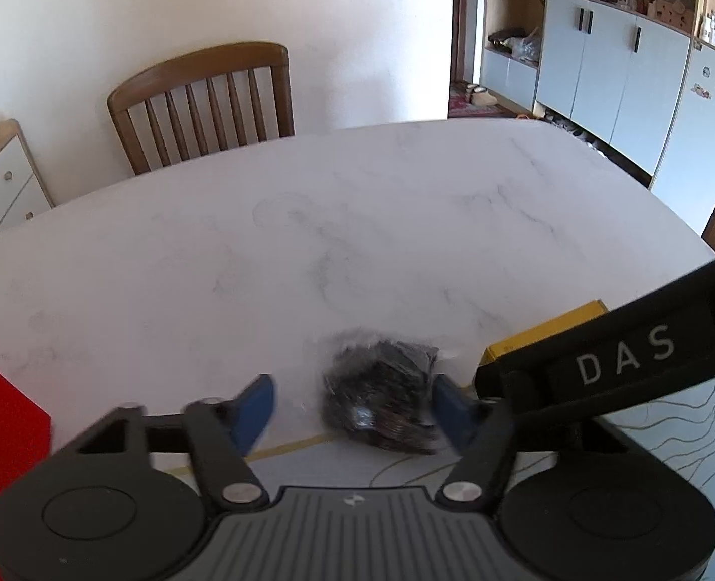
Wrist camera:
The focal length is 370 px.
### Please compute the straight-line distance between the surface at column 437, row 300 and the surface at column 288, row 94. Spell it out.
eight hundred nineteen millimetres

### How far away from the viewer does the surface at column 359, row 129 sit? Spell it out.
three hundred fifty-seven millimetres

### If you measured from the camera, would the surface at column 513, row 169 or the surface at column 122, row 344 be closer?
the surface at column 122, row 344

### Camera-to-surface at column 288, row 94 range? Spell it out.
eight hundred twenty-seven millimetres

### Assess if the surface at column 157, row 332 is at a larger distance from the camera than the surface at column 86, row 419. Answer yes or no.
yes

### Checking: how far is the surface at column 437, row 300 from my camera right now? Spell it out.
two hundred five millimetres

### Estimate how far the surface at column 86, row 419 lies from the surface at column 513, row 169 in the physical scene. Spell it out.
three hundred sixty-eight millimetres

